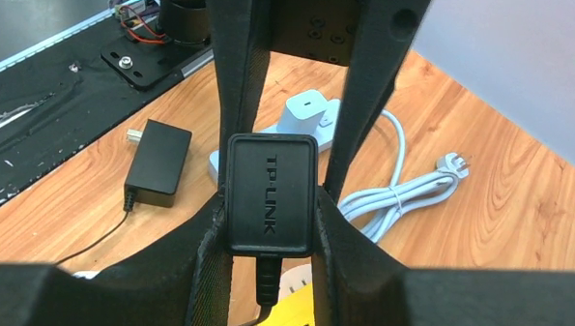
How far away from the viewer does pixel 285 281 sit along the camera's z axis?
0.356m

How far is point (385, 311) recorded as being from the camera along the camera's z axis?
0.140 feet

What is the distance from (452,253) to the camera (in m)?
0.449

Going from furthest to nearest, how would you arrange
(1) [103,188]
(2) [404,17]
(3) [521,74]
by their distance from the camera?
(3) [521,74] > (1) [103,188] > (2) [404,17]

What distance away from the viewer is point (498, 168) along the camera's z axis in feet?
1.744

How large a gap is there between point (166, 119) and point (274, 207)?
348 millimetres

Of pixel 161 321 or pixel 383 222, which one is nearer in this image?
pixel 161 321

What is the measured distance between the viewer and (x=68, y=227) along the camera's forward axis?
1.174ft

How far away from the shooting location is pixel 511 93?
613mm

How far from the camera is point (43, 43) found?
1.439 feet

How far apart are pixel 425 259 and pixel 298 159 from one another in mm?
363

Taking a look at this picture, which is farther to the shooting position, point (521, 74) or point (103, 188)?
point (521, 74)

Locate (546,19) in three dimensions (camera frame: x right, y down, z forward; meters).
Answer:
(0.340, -0.188, 0.530)

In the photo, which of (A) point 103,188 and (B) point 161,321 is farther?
(A) point 103,188

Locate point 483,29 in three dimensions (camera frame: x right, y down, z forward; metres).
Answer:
(0.283, -0.192, 0.585)

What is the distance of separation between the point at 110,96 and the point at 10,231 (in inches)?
6.23

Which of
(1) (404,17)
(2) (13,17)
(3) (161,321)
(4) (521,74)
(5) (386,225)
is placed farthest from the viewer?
(4) (521,74)

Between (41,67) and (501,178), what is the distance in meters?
0.546

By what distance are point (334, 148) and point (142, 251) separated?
74 millimetres

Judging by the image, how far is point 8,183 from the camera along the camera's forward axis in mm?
361

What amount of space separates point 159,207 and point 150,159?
4.7 cm

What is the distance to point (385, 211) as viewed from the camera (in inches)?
17.11

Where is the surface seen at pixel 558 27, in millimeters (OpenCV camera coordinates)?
(354, -177, 527)
